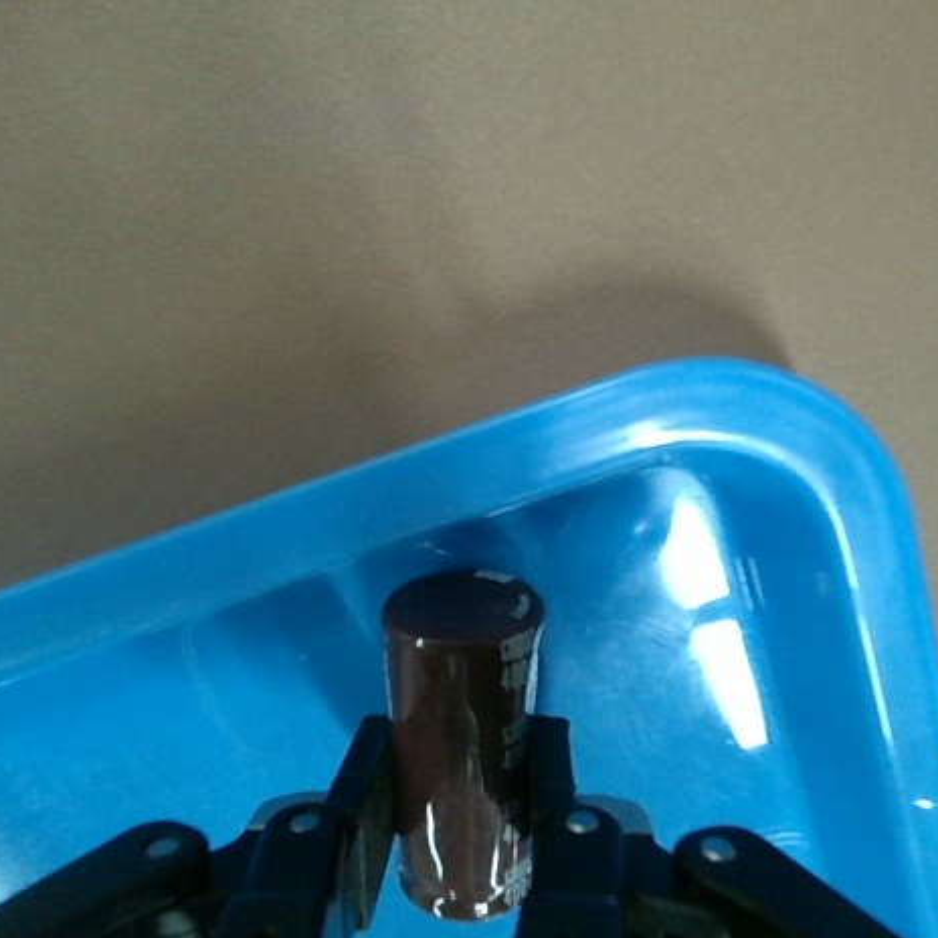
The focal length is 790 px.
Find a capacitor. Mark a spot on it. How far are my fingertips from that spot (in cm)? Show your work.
Where the fingertips would meet: at (462, 790), depth ≈ 16.4 cm
Capacitor: at (461, 740), depth ≈ 13.3 cm
Forward = object depth − fingertip depth = 13.3 − 16.4 = -3.1 cm
Right of the fingertips ≈ 0.2 cm
Down from the fingertips ≈ -2.0 cm
Total distance = √(forward² + right² + down²) = √((-3.1)² + 0.2² + (-2.0)²) = 3.7 cm
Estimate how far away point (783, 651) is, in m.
0.16
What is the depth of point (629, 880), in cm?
10.9
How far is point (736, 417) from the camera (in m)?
0.11
